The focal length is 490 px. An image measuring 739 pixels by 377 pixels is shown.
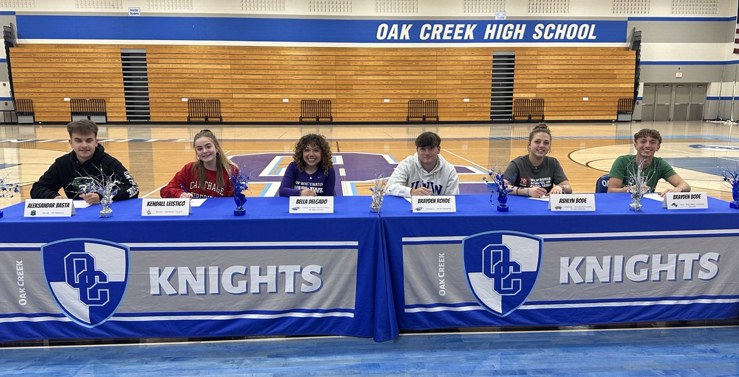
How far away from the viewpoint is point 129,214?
2699mm

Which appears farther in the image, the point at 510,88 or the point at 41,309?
the point at 510,88

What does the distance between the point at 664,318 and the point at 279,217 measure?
90.1 inches

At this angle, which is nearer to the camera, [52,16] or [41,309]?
[41,309]

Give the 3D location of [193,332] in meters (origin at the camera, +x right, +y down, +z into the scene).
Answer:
(-0.97, 0.79, 2.71)

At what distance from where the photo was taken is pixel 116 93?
21.5 metres

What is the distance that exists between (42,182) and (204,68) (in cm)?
1949

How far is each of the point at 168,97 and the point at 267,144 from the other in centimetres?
1059

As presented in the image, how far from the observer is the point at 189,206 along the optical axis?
2.64 m

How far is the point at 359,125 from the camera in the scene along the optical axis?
2194cm

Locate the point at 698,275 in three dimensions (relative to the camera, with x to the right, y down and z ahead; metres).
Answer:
(1.90, 0.50, 2.84)

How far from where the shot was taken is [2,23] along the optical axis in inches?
819

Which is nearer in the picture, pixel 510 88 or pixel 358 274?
pixel 358 274

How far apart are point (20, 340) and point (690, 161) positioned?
440 inches

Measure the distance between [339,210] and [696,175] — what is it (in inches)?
305

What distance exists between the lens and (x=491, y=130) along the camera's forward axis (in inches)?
728

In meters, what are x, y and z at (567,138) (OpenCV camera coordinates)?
(6.18, -1.57, 15.39)

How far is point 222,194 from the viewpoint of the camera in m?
3.69

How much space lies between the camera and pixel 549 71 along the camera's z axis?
888 inches

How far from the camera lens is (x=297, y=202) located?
2.73 meters

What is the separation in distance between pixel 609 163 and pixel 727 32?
1971 cm
